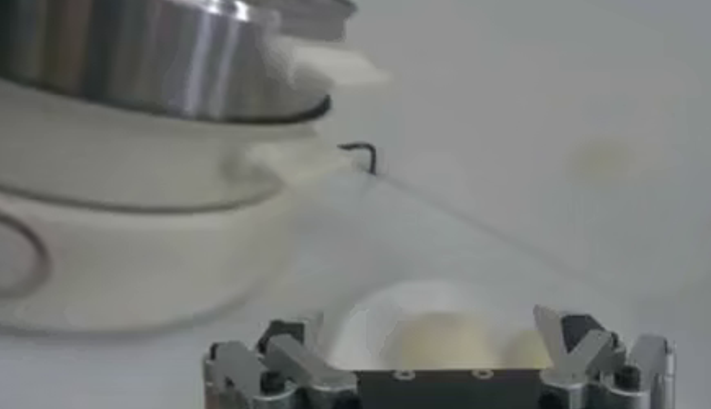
is point (x=430, y=28) nearer to camera compared to point (x=28, y=136)
Return a boolean.
false
How far away from the viewer does point (x=628, y=224) sit, in m?
0.604 metres
Depth estimate for point (x=476, y=107), please. (Unit: m)
0.649 metres
Which is nearer to us in this shot, point (x=443, y=35) or point (x=100, y=274)?
point (x=100, y=274)
Measure the straight-line distance from point (x=443, y=35) to point (x=628, y=224). (Unit: m)
0.314 metres
Estimate depth: point (x=455, y=257). (Unit: m)
0.602 metres
What is the distance between point (x=455, y=257) and point (x=476, y=107), measured point to point, in m?
0.188 metres
